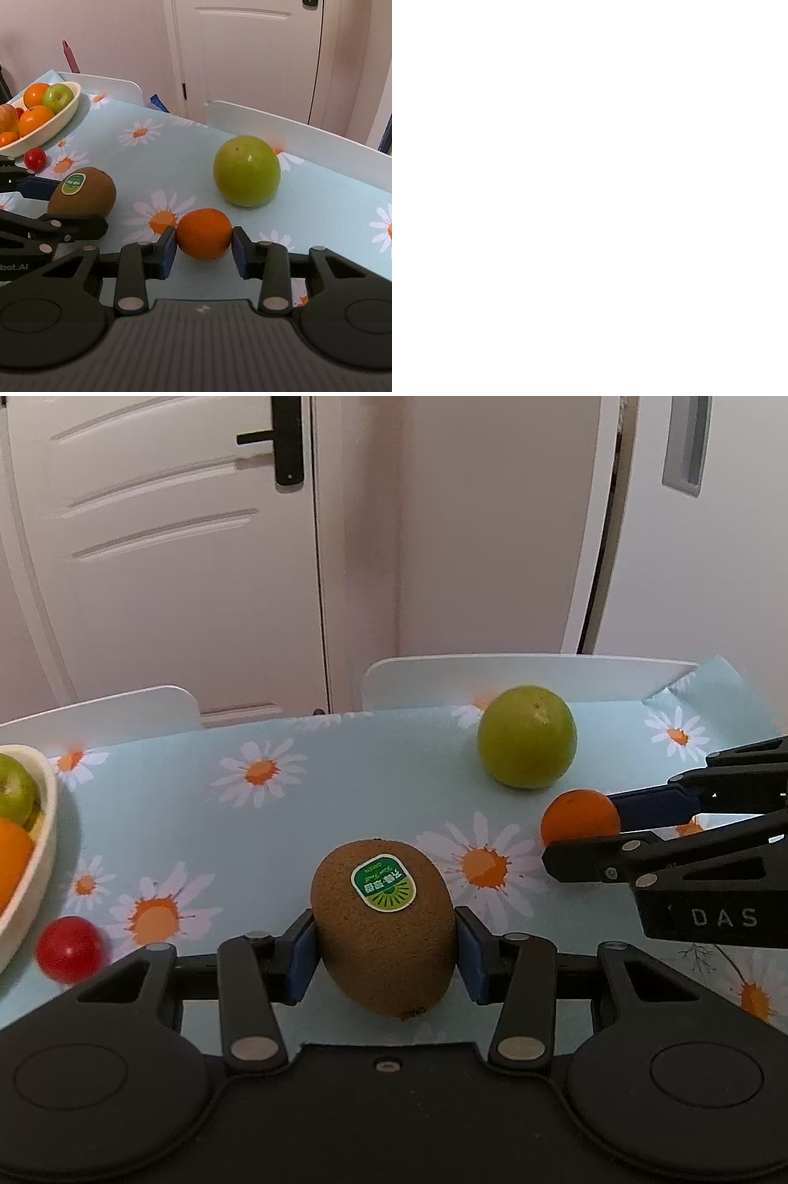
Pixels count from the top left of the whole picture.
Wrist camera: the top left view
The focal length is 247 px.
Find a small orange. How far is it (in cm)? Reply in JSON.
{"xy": [204, 233], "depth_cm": 12.9}
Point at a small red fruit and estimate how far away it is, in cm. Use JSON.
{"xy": [35, 158], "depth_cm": 24.3}
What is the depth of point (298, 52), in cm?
91.2
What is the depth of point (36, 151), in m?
0.246
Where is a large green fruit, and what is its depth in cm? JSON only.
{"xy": [247, 172], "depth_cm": 17.0}
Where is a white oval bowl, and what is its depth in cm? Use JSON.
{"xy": [65, 115], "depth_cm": 29.5}
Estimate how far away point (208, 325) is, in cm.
5.0
